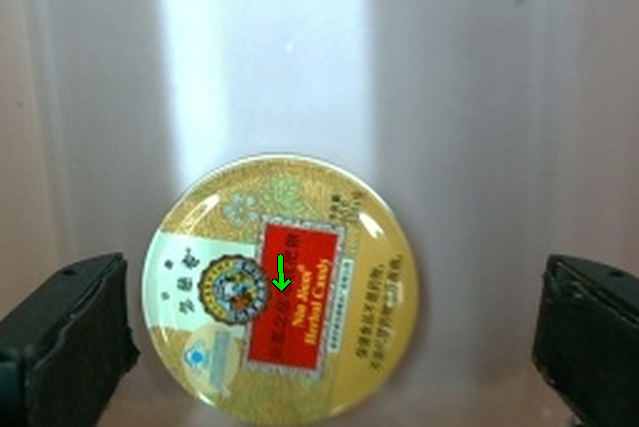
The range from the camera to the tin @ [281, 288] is 13.4 cm.
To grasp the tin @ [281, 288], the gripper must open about 6.8 cm.
